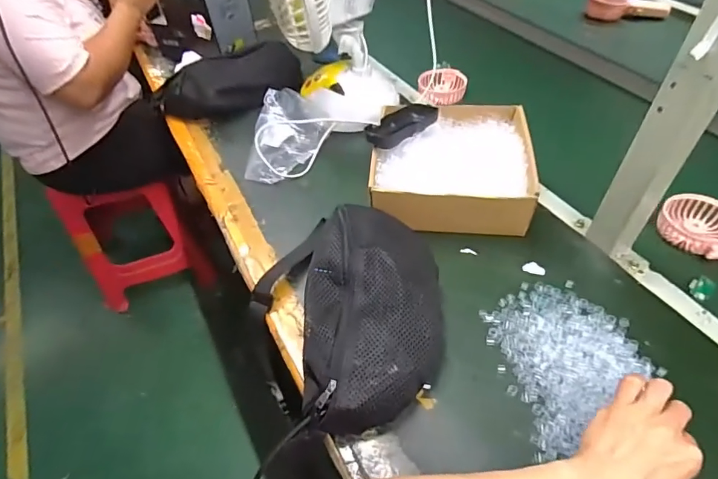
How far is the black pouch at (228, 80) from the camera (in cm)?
83.1
